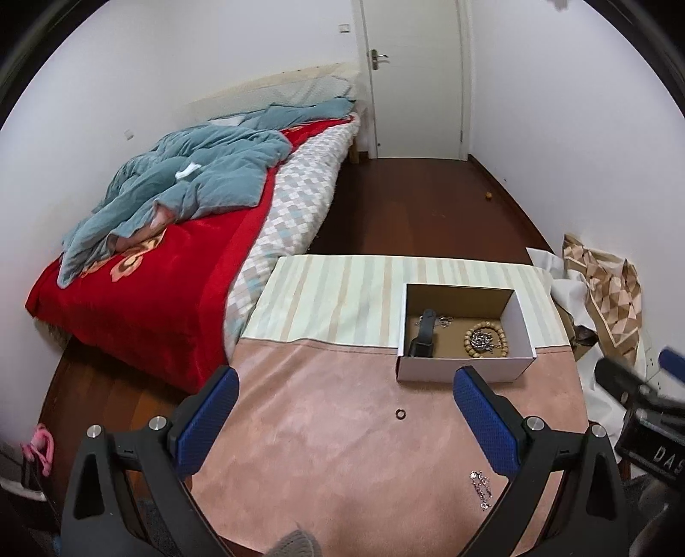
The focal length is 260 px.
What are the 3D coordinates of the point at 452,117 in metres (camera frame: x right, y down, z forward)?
(0.936, -1.499, 1.777)

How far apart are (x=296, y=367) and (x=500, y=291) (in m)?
0.32

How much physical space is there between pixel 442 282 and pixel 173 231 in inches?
27.10

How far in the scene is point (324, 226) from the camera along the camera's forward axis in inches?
56.23

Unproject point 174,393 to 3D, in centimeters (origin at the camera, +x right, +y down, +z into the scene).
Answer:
(-64.7, 39.0, 78.7)

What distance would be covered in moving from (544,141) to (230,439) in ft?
5.30

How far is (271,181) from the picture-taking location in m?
0.73

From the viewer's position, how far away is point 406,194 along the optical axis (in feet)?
5.35

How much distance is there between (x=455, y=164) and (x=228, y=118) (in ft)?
6.71

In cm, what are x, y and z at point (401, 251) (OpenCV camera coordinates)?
(26.8, -18.6, 121.7)

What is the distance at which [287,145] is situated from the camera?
0.89 metres

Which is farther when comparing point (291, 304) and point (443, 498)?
point (291, 304)

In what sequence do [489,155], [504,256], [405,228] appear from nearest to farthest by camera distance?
[504,256] < [405,228] < [489,155]

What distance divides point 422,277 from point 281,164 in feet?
2.35

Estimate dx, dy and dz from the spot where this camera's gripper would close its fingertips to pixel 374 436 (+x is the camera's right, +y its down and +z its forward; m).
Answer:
(0.037, 0.145, 0.158)

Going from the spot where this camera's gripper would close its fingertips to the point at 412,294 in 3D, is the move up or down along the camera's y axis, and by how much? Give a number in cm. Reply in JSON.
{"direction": "up", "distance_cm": 3.0}

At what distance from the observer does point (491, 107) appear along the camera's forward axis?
4.372 feet

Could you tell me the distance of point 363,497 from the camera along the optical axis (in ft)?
0.77

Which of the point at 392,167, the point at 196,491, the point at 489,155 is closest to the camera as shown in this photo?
the point at 196,491

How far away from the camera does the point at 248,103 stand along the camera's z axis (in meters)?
1.72

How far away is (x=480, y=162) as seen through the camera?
1.81 m

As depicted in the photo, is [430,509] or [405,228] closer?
[430,509]

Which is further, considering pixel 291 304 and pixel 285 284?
pixel 285 284

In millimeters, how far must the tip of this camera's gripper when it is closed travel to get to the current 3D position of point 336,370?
241

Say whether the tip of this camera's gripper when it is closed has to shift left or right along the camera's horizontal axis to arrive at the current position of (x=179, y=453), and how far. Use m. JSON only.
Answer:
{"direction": "left", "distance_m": 0.050}

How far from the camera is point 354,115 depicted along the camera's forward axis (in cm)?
159.4

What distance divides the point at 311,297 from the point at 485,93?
6.807ft
